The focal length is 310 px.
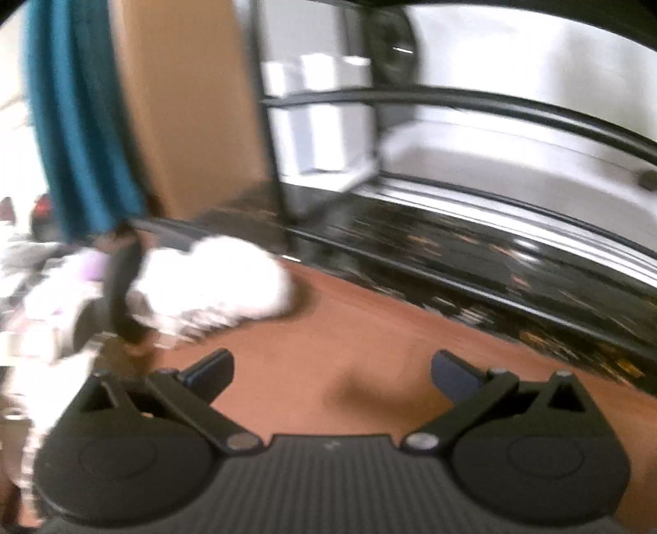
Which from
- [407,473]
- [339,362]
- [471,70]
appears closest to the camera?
[407,473]

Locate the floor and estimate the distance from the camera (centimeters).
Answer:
(349, 328), 36.6 centimeters

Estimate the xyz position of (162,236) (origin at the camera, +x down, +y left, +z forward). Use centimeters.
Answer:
(-7.3, 29.3, 46.6)

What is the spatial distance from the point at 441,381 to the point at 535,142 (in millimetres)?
1477

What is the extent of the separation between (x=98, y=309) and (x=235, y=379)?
21.3 centimetres

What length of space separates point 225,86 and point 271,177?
0.438 metres

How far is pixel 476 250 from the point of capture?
1.523 ft

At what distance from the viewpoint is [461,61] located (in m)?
1.162

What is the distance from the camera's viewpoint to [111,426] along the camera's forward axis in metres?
0.053

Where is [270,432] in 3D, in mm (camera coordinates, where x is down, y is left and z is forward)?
(152, 60, 269)

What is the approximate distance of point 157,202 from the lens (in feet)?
2.263

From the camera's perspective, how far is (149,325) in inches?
15.36

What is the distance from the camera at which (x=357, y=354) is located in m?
0.335

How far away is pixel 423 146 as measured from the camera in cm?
101.9

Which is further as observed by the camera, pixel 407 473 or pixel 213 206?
pixel 213 206

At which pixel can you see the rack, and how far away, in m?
(472, 263), 0.439 m

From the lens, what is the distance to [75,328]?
1.029ft

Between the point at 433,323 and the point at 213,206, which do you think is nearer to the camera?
the point at 433,323

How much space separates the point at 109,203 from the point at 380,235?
0.685 meters
